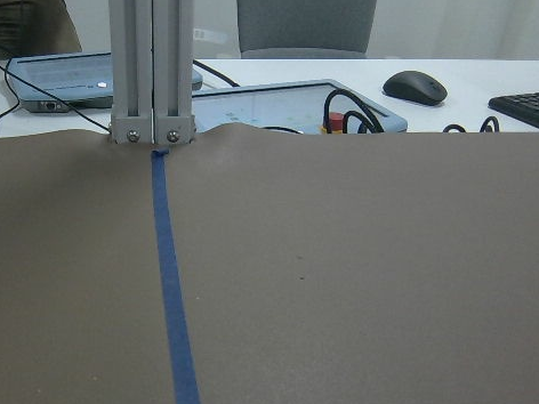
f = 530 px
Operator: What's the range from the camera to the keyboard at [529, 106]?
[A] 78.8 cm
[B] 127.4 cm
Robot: A
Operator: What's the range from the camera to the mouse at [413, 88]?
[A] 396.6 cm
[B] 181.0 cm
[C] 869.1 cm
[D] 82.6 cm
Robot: D
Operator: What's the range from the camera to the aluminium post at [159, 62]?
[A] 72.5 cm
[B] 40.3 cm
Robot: B
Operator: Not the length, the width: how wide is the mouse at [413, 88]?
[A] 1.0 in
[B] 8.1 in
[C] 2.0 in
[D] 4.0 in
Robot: C
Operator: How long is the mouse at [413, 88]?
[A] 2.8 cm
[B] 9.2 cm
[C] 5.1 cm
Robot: B
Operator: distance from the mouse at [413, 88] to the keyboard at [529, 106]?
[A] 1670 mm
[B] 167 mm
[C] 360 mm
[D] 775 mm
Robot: B
